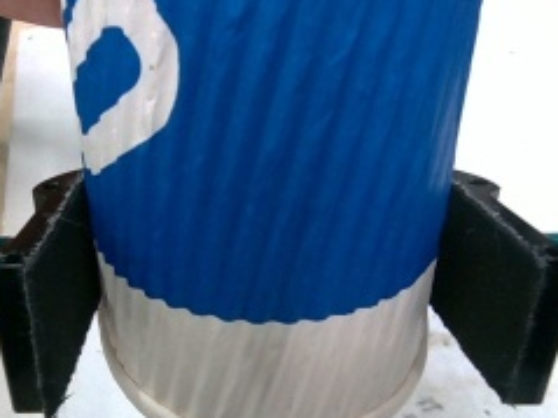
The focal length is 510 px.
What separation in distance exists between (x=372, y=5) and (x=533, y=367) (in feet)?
0.191

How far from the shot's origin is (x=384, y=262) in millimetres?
82

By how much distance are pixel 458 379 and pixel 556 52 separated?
32.4 cm

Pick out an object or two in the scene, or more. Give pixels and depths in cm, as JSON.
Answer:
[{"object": "cup", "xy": [274, 127], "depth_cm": 6.9}]

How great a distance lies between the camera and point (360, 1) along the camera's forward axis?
6.5 cm

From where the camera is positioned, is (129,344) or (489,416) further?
(489,416)

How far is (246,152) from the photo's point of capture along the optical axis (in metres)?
0.070

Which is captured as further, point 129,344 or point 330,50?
point 129,344

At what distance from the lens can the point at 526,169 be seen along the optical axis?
31.1 cm

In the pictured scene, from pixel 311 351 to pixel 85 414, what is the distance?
138 mm

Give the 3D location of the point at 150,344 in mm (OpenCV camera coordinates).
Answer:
(-23, 24, 86)

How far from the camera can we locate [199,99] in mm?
68

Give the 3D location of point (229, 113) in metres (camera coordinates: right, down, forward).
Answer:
(-0.007, -0.013, 0.069)

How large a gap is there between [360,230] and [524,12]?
19.27 inches

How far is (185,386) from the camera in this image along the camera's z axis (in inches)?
3.37

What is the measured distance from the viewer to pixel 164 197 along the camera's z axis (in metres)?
0.075

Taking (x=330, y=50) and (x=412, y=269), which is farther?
(x=412, y=269)

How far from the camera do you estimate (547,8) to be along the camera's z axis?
1.627 feet
